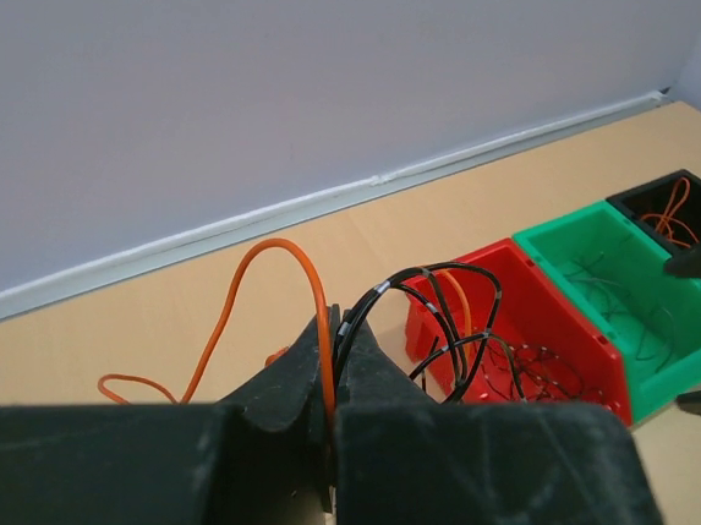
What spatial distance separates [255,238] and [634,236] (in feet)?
1.284

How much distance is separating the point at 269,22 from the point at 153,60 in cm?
10.5

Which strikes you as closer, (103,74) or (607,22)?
(103,74)

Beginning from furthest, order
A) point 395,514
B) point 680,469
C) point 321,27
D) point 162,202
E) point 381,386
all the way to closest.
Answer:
point 162,202 → point 321,27 → point 680,469 → point 381,386 → point 395,514

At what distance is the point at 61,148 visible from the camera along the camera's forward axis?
42.2 centimetres

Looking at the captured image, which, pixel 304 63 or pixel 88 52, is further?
pixel 304 63

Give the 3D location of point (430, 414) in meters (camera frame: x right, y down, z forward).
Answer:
(0.006, 0.011, 0.033)

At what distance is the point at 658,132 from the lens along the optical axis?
2.247 ft

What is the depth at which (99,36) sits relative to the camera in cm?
37.4

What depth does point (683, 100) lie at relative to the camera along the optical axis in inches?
30.23

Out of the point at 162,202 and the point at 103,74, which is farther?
the point at 162,202

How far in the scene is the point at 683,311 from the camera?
16.35 inches

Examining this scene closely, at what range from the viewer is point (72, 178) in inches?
17.57

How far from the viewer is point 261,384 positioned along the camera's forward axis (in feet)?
0.285

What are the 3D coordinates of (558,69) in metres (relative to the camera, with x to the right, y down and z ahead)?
(0.279, -0.259, 0.632)

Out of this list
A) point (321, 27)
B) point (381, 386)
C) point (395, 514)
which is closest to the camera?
point (395, 514)

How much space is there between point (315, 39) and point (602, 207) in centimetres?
32.4

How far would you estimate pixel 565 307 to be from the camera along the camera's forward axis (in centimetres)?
38.6

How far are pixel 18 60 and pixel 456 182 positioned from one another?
1.503 feet

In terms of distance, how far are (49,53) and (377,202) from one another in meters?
0.349

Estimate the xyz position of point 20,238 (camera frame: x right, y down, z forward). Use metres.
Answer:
(-0.318, -0.024, 0.464)

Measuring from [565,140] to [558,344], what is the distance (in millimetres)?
385

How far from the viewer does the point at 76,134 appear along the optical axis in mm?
419
